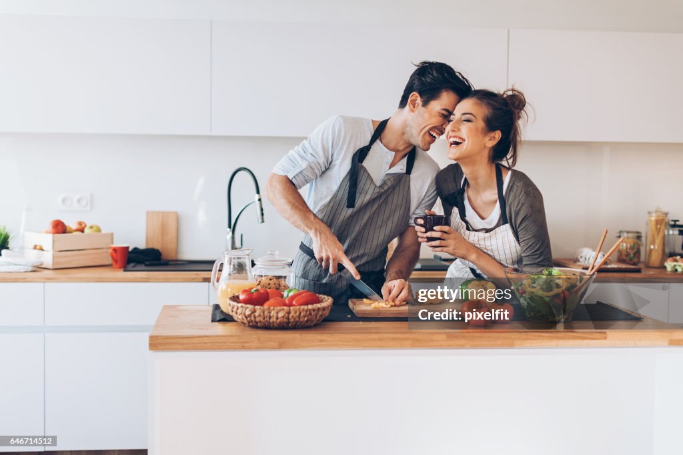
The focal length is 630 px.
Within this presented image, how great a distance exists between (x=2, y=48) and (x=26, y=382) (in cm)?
159

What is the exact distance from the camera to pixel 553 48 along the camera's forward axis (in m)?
3.25

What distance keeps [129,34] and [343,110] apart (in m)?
1.11

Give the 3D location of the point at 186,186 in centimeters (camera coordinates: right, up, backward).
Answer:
(-88, 23, -358)

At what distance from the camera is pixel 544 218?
2.35 meters

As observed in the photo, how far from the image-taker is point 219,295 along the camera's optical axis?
187cm

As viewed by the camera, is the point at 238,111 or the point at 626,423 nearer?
the point at 626,423

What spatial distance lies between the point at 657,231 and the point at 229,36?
8.27 feet

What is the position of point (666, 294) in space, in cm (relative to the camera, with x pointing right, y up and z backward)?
(163, -34, -318)

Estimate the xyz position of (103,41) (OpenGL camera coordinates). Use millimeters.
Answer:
(-1161, 908, -3076)

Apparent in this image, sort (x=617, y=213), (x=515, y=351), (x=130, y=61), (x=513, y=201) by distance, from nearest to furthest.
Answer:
(x=515, y=351)
(x=513, y=201)
(x=130, y=61)
(x=617, y=213)

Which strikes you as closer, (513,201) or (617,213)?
(513,201)

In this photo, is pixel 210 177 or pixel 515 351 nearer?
pixel 515 351

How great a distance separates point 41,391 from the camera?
292cm

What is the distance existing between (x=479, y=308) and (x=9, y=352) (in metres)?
2.25

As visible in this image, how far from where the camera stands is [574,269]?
1.78 metres

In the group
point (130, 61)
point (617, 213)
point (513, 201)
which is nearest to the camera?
point (513, 201)

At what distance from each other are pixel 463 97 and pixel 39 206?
8.04 feet

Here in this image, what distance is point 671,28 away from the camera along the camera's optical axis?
3666 millimetres

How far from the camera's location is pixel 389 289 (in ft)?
6.83

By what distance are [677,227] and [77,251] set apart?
10.4ft

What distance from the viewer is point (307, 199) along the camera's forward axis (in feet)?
8.55

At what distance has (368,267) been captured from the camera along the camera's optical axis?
253 cm
